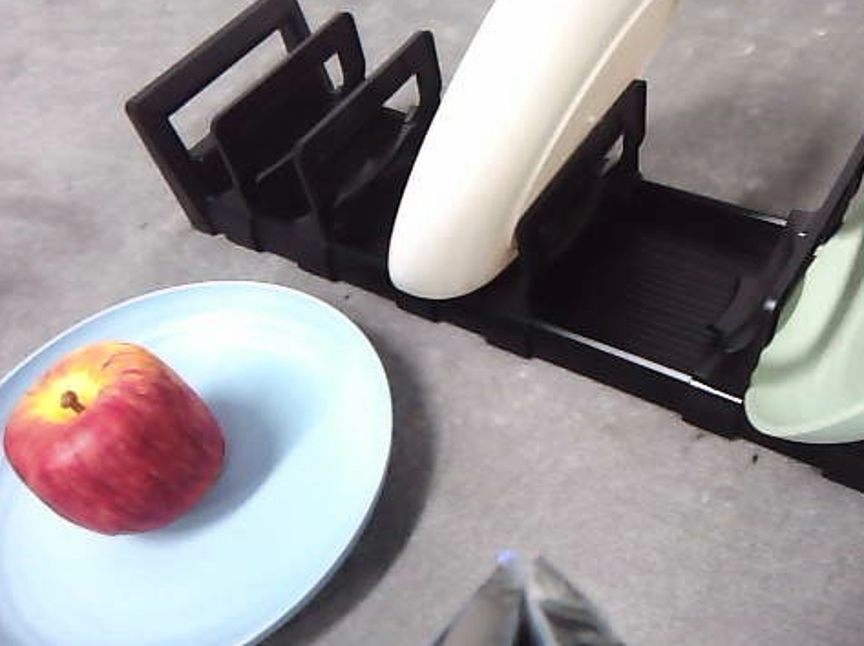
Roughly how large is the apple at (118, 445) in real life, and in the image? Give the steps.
Actual span ≈ 7.3 cm
Edge pixels: (46, 373), (184, 511)
Apparent span = √((184 - 46)² + (511 - 373)²) = 195 px
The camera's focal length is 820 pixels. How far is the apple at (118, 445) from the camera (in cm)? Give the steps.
Depth = focal length × actual span / apparent span = 820 × 7.3 / 195 = 30.7 cm
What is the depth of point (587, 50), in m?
0.255
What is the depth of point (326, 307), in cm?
38.0
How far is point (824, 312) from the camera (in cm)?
35.3
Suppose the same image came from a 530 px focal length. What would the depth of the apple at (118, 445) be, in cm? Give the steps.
Depth = focal length × actual span / apparent span = 530 × 7.3 / 195 = 19.8 cm
